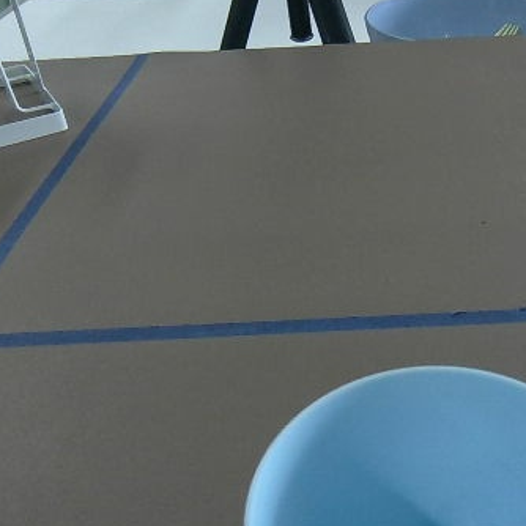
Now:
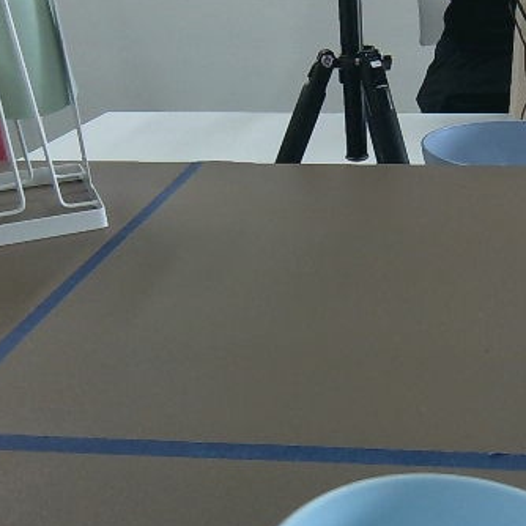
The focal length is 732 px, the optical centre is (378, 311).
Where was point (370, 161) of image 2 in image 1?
[315, 41]
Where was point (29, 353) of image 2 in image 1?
[23, 258]
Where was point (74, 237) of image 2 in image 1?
[38, 141]
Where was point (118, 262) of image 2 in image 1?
[87, 164]
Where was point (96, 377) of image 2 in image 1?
[92, 275]
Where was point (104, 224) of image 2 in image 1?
[65, 126]
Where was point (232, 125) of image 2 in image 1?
[164, 6]
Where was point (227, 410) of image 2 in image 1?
[218, 294]
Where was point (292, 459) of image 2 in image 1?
[282, 331]
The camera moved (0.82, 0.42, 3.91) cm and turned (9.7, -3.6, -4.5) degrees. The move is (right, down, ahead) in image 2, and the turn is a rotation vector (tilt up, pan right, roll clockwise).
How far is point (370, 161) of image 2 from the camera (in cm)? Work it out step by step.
Match in image 1: (315, 41)
Lens distortion: small
With the camera's turn undone = (315, 41) rotated by (-9.7, 3.6, 4.5) degrees = (379, 173)
Shift in y = 173 - 161 = 12 px
Pixels from centre = 173 - 311 = -138 px
Depth = (focal length · move down - pixels from centre · move ahead) / shift = (732 · 0.42 - (-138) · 3.91) / 12 = (307.44 - (-539.58)) / 12 = 847.02 / 12 = 70.6 cm
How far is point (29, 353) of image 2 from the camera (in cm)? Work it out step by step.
Match in image 1: (23, 258)
Lens distortion: small
With the camera's turn undone = (23, 258) rotated by (-9.7, 3.6, 4.5) degrees = (79, 357)
Shift in x = 79 - 29 = 50 px
Pixels from centre = 79 - 378 = -299 px
Depth = (focal length · move right - pixels from centre · move ahead) / shift = (732 · 0.82 - (-299) · 3.91) / 50 = (600.24 - (-1169.09)) / 50 = 1769.33 / 50 = 35.4 cm
